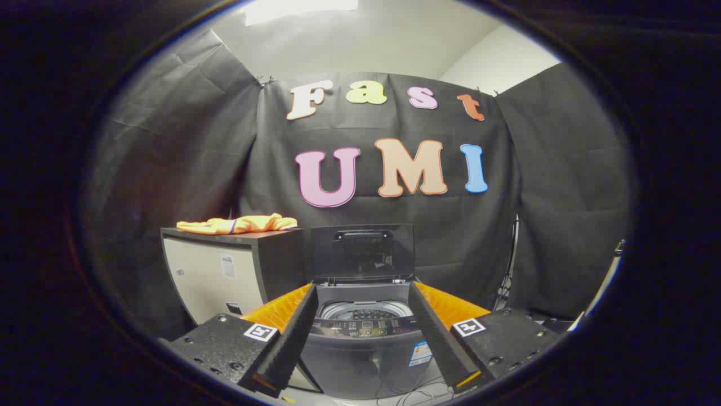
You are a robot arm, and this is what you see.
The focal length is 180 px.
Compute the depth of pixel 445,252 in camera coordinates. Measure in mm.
817 mm
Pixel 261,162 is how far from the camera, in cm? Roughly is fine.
81 cm
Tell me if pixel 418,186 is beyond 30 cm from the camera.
yep
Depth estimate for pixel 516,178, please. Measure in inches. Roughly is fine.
34 in
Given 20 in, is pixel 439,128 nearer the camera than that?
nope
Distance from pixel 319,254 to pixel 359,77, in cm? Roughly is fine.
115 cm
